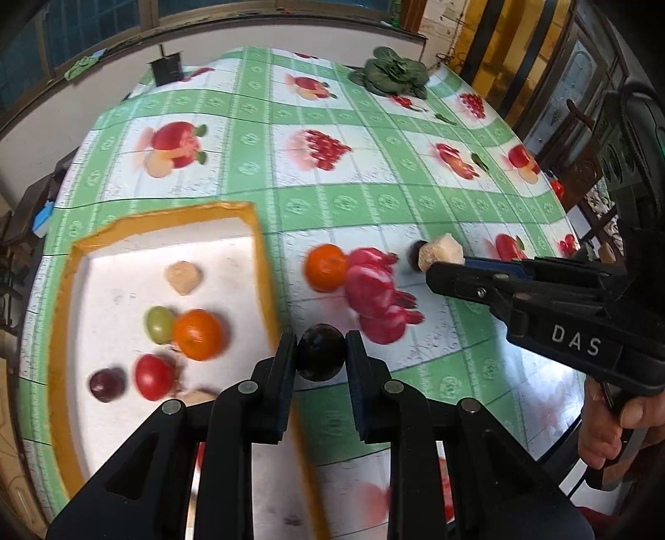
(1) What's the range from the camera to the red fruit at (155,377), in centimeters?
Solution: 13.1cm
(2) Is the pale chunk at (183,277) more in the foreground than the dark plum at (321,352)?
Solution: No
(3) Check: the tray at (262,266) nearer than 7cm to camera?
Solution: No
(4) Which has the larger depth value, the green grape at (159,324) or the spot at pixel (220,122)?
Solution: The spot at pixel (220,122)
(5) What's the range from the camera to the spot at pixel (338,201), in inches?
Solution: 10.0in
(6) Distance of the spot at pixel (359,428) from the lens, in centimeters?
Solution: 7.1cm
